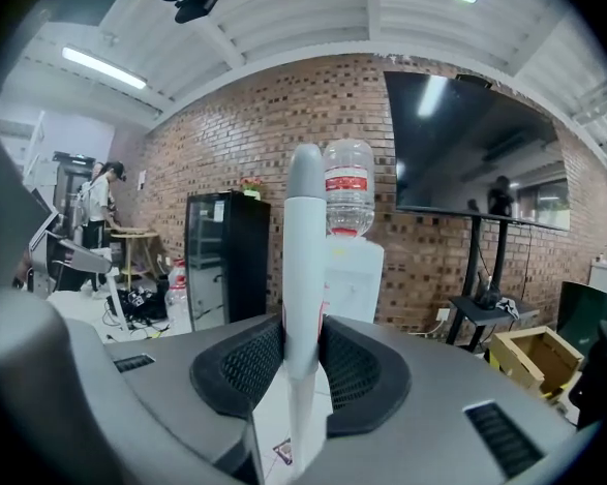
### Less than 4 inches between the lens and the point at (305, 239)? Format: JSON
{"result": true}

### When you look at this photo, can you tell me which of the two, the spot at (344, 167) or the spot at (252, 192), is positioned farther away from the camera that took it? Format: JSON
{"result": "spot at (252, 192)"}

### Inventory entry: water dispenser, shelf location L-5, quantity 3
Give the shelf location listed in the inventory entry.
L-5

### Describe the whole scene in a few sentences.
A gripper with black textured fingers holds a white, grey-tipped, stick-like object upright in a room with a brick wall. Behind it are a water dispenser with a large clear bottle, a black glass-doored cabinet, and a big dark screen on a stand. A person in a black cap stands at the left near a small wooden table, and an open cardboard box sits at the right.

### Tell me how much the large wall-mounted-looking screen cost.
Can't tell from the photo.

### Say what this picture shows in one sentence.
A gripper holds a white and grey stick-like object in a brick-walled room with a water dispenser, a black cabinet and a large screen.

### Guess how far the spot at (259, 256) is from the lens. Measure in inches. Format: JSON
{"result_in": 41.1}

